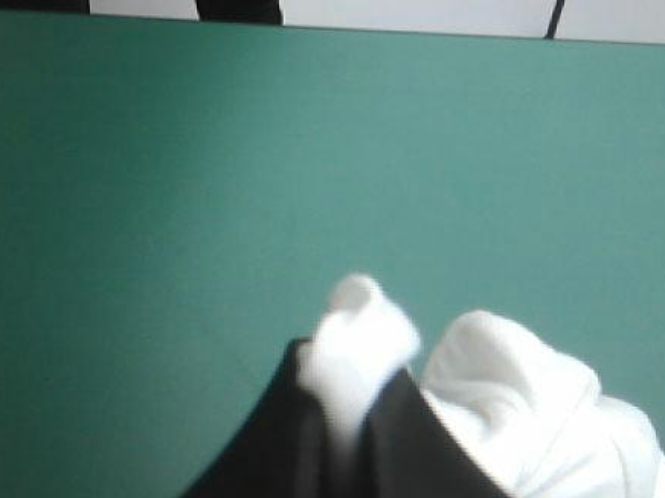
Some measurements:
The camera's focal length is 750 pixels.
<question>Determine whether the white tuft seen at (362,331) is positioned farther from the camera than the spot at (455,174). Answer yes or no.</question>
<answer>no</answer>
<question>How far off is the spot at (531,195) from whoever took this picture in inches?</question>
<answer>19.2</answer>
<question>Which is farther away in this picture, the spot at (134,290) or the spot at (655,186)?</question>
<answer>spot at (655,186)</answer>
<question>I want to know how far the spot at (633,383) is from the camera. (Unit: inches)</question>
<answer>17.4</answer>
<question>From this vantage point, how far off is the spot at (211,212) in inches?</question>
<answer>17.1</answer>
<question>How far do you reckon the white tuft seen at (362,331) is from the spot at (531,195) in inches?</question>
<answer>15.5</answer>
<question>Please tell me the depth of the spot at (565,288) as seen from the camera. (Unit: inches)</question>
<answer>18.1</answer>
